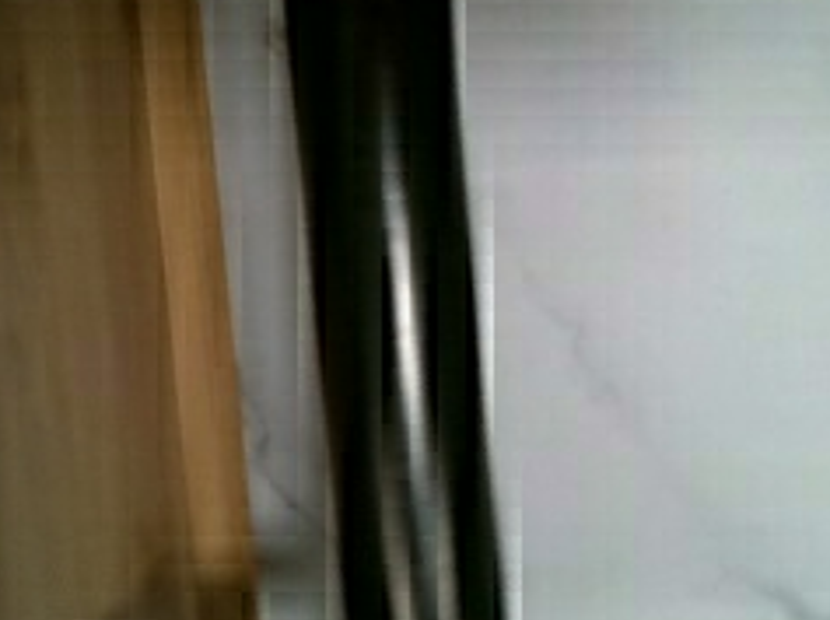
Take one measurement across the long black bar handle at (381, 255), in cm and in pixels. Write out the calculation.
Real size ~ 1.9 cm
Endpoints: (312, 262), (466, 248)
Apparent size = sqrt((466 - 312)**2 + (262 - 248)**2) = 155 px
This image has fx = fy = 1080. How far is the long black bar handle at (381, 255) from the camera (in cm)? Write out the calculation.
Depth = focal length * real size / apparent size = 1080 * 1.9 / 155 = 13.2 cm
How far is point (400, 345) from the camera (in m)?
0.132
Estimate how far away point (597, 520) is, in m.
0.219
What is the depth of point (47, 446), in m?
0.139
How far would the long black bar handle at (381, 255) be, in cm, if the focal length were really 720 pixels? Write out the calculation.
Depth = focal length * real size / apparent size = 720 * 1.9 / 155 = 8.8 cm
